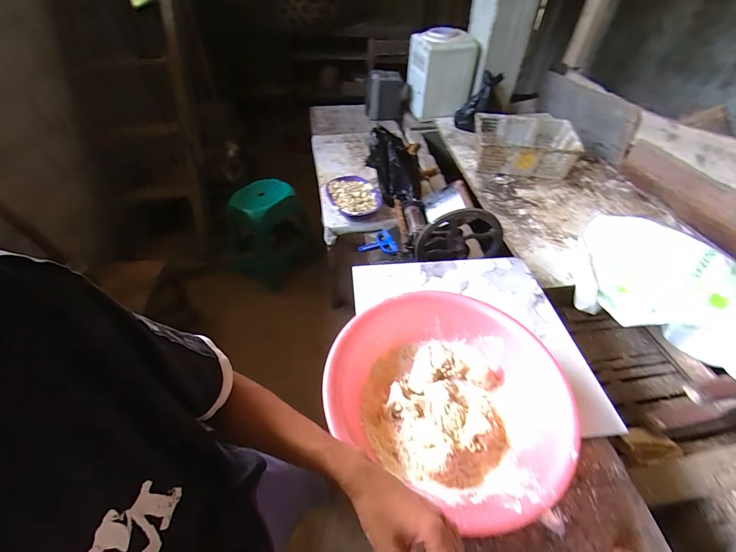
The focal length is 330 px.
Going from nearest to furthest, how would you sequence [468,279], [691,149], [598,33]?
[468,279]
[691,149]
[598,33]

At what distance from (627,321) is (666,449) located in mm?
367

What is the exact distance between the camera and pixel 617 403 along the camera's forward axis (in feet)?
3.504

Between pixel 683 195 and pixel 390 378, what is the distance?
171.8cm

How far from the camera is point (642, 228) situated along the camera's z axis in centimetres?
114.9

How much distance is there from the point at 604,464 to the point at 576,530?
0.133m

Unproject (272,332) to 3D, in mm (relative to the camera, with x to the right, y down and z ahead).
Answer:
(-597, 352, 2073)

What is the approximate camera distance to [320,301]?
2.028 meters

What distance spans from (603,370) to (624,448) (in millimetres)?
266

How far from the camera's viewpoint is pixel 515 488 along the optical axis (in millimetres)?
503

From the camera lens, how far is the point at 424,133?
84.14 inches

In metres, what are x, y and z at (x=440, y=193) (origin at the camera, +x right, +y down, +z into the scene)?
(0.243, -0.277, 1.116)

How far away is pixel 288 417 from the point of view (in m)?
0.387

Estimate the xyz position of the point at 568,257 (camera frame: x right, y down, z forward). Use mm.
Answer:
(784, -71, 1298)

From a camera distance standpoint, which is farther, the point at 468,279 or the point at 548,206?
the point at 548,206

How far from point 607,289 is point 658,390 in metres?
0.373

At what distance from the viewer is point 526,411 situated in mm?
614

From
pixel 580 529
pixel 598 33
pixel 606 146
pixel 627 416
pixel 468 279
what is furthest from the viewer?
pixel 598 33

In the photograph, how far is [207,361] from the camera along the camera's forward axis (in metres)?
0.362

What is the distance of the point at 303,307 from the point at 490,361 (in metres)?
1.527

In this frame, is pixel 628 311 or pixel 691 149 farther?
pixel 691 149

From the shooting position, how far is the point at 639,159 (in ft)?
5.450

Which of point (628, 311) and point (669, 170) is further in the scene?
point (669, 170)
